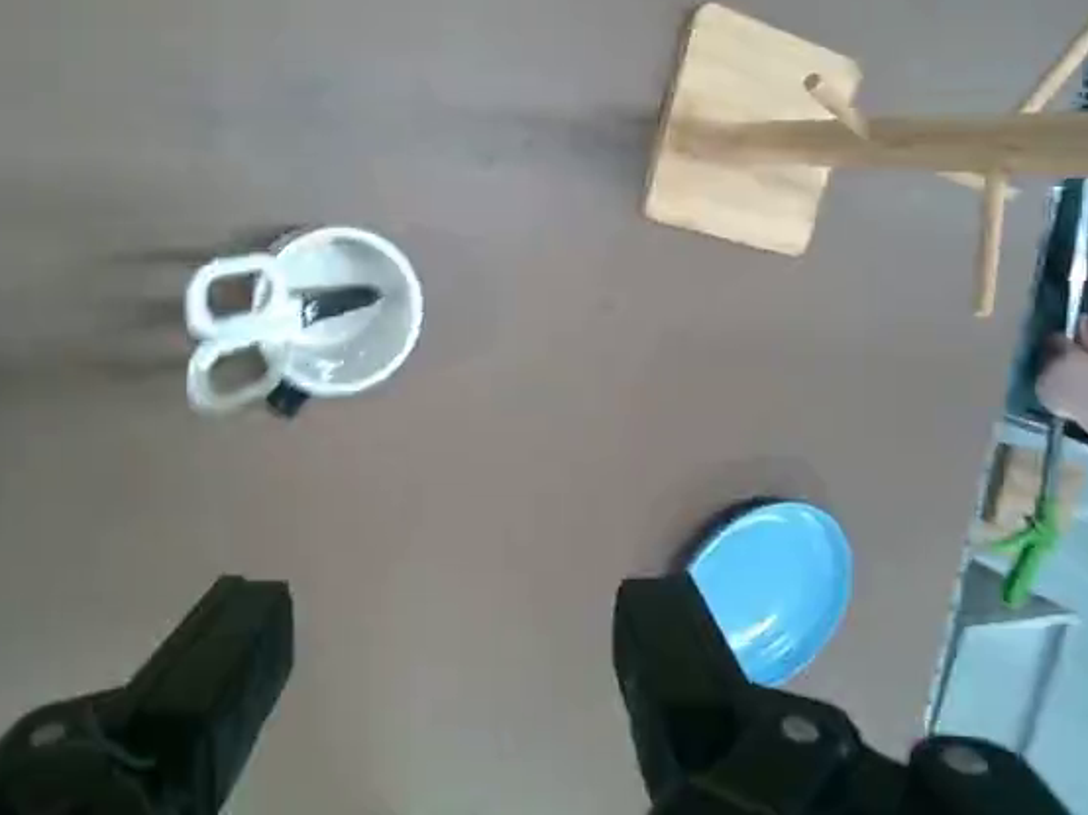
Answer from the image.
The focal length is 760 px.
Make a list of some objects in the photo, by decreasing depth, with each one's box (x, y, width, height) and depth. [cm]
1. blue bowl: [687, 501, 165, 184]; 71.1 cm
2. white mug: [185, 226, 239, 186]; 48.5 cm

